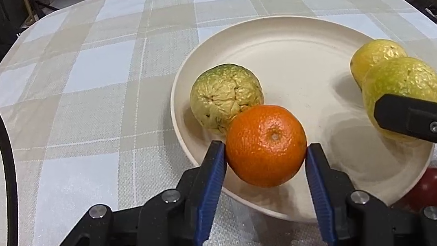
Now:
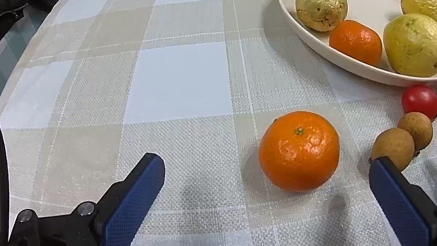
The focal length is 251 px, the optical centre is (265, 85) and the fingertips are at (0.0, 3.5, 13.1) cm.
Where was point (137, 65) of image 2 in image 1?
[41, 180]
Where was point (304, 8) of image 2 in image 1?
[194, 111]
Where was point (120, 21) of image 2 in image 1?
[32, 114]
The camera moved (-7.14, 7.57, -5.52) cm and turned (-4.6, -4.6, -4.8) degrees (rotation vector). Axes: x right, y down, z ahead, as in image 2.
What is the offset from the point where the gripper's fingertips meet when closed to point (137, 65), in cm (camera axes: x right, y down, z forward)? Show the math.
Same point in image 1: (41, 180)
Lens distortion: too large to triangulate
Depth ≈ 21.9 cm
Right of the camera ≈ -12.4 cm
Down from the camera ≈ -1.9 cm
Offset = (right, down, depth) - fingertips = (-12.4, -1.9, 21.9) - (0.0, 3.5, 13.1) = (-12.4, -5.4, 8.8) cm
Between the fingers? no
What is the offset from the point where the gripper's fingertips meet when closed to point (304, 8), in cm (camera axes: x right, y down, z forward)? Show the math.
Same point in image 1: (194, 111)
Lens distortion: small
With the camera's turn undone = (194, 111) rotated by (4.6, 4.6, 4.8) degrees = (215, 85)
Shift in x = 215 - 304 = -89 px
Pixels from centre = 215 - 265 = -50 px
Depth = (focal length × move right - pixels from centre × move ahead) / shift = (251 × (-7.14) - (-50) × (-5.52)) / (-89) = (-1792.14 - 276) / (-89) = -2068.14 / (-89) = 23.2 cm
Right of the camera ≈ 3.7 cm
Down from the camera ≈ -7.4 cm
Offset = (right, down, depth) - fingertips = (3.7, -7.4, 23.2) - (0.0, 3.5, 13.1) = (3.7, -10.9, 10.1) cm
Between the fingers? no
